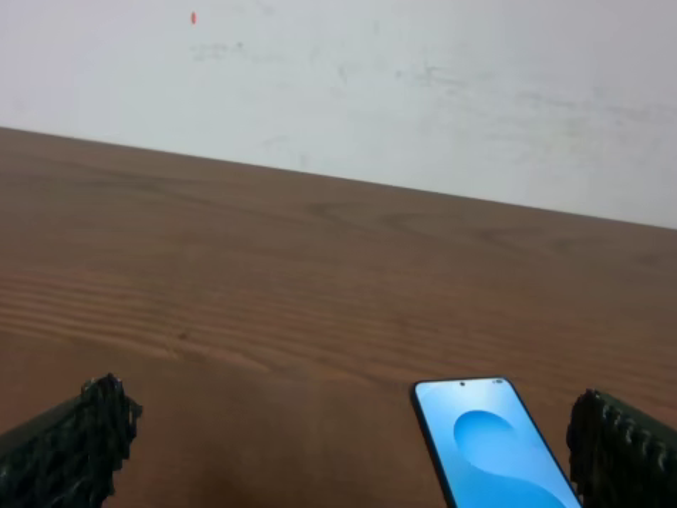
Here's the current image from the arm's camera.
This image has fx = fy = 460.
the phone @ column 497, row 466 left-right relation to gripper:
Right.
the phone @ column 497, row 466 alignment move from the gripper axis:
Right: 8.7 centimetres; down: 15.9 centimetres.
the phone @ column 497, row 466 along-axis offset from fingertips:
11.7 centimetres.
